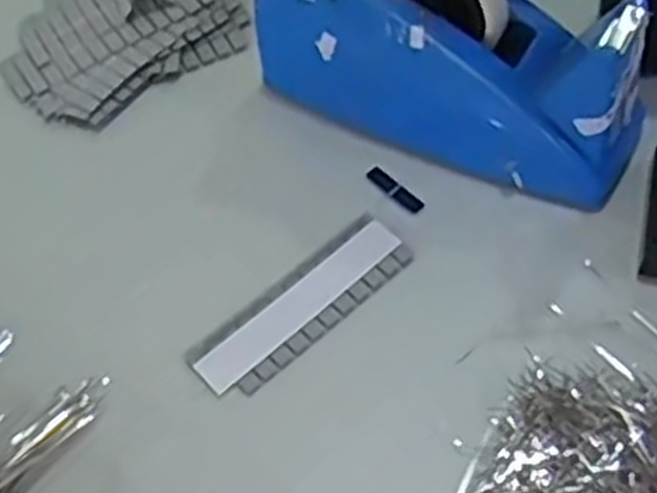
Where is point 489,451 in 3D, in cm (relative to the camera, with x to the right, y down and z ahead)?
(7.6, 9.6, 46.3)

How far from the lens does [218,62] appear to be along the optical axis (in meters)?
0.612

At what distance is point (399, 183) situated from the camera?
552mm

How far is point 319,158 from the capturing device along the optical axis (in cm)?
57.1

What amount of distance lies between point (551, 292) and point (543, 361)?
43 mm

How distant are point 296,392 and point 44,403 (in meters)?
0.126

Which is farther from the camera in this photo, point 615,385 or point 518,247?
point 518,247

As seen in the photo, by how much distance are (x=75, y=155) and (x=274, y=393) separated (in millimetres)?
196

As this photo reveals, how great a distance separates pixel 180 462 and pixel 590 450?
193mm

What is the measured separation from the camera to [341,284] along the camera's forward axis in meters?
0.520

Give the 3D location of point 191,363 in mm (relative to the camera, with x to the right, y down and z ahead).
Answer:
(-69, 59, 503)

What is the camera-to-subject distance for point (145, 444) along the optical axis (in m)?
0.480

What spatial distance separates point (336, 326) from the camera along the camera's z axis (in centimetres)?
50.8

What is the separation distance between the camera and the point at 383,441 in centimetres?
47.2

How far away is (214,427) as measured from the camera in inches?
18.99

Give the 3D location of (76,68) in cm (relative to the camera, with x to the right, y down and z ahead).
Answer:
(-15.5, -11.0, 61.2)

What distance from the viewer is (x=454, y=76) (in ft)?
1.706

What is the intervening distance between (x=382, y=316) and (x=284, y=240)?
0.075 metres

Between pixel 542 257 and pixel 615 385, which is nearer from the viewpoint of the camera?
pixel 615 385

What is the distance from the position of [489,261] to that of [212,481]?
18.2cm
